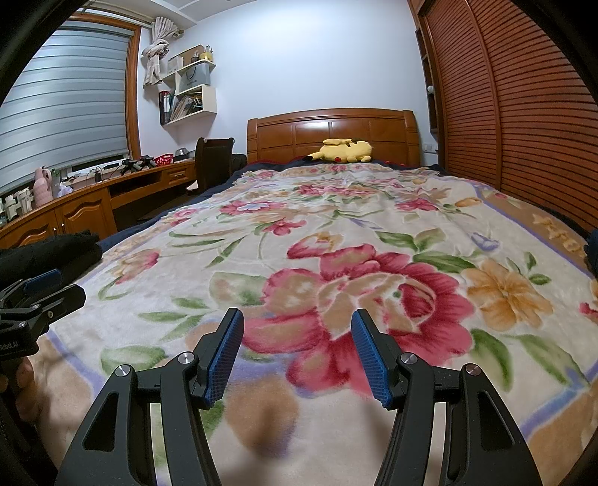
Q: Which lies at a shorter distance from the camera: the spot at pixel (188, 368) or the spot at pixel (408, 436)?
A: spot at pixel (408, 436)
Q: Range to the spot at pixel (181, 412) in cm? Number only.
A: 4.7
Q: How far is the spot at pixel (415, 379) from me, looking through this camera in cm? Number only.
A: 6.0
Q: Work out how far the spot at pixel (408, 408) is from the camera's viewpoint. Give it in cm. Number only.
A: 4.9
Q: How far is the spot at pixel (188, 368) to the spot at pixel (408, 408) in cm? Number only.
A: 7.1
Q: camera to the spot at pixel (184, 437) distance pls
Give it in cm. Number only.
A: 3.9
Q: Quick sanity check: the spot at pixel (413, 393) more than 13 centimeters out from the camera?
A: no
